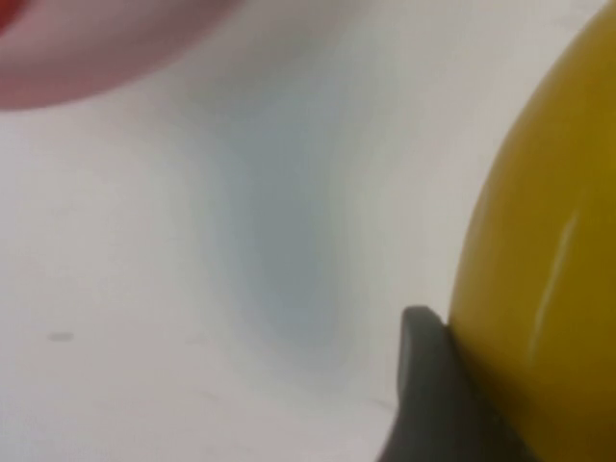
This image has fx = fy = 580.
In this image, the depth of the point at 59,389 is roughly 21.5 centimeters.
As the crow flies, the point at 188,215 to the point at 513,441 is 14.9 centimeters.
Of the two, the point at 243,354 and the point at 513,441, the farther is the point at 243,354.
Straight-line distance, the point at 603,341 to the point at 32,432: 20.4 centimeters.
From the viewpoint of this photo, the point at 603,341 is 8.7 centimeters away.
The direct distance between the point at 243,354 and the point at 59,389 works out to 7.0 centimeters.
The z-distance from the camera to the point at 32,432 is 21.8 centimeters.
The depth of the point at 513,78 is 19.0 centimeters.
